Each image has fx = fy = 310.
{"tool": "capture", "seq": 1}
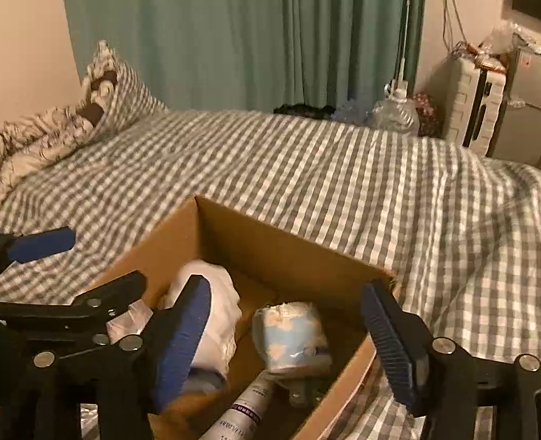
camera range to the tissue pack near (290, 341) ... 26 cm
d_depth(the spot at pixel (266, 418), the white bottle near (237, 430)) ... 4 cm
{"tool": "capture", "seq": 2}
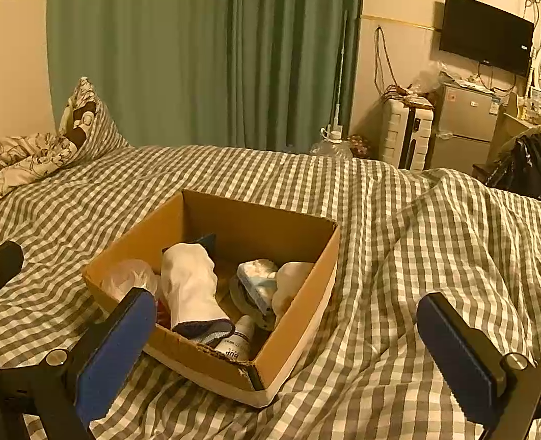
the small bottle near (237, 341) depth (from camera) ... 27 cm
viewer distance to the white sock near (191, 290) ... 30 cm
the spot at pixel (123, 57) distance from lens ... 105 cm
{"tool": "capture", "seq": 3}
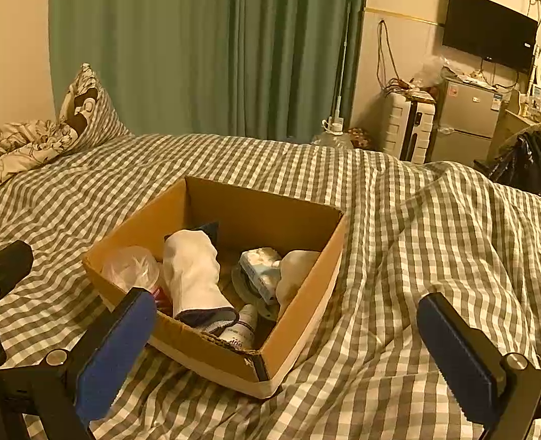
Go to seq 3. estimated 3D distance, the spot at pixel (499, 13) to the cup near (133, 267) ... 248 cm
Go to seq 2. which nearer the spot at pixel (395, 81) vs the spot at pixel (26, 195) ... The spot at pixel (26, 195)
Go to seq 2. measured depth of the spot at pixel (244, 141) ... 247 cm
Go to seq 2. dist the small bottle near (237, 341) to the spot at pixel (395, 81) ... 215 cm
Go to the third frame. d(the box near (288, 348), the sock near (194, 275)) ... 12 cm
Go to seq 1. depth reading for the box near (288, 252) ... 28 cm
